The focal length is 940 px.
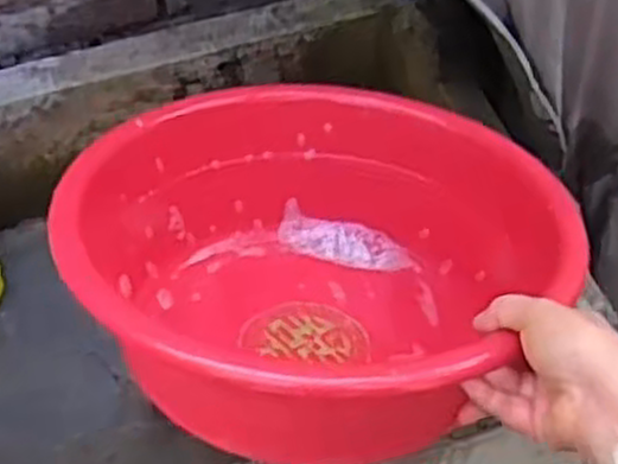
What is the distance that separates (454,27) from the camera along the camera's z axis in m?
0.911

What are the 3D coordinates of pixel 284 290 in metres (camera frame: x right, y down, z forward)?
(-0.020, 0.046, 0.744)

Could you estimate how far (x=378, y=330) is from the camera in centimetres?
72.1

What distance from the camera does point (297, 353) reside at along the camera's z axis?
689 millimetres

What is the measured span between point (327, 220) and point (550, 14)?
248 millimetres

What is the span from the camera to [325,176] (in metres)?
0.787

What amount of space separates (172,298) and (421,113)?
0.795 ft

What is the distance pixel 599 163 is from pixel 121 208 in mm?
471

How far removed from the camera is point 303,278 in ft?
2.491

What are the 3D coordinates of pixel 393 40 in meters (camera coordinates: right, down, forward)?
(0.092, -0.208, 1.020)

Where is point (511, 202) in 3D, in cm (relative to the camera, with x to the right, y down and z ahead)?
(14.7, -2.2, 67.9)

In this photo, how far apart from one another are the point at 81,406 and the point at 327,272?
40.6 centimetres

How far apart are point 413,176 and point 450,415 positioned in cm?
22.9

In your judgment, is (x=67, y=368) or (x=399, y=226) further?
(x=67, y=368)

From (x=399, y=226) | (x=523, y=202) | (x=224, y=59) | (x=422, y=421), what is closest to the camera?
(x=422, y=421)

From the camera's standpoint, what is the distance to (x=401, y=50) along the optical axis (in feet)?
3.321

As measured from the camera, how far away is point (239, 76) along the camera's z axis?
101.7 centimetres

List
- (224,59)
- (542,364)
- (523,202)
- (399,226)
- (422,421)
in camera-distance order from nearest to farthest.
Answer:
(542,364)
(422,421)
(523,202)
(399,226)
(224,59)

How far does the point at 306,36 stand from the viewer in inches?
39.89

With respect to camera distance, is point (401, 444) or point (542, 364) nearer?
point (542, 364)

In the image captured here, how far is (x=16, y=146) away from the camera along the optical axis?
99.3 centimetres

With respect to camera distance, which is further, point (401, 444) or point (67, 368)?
point (67, 368)

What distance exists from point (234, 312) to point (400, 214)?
0.538ft
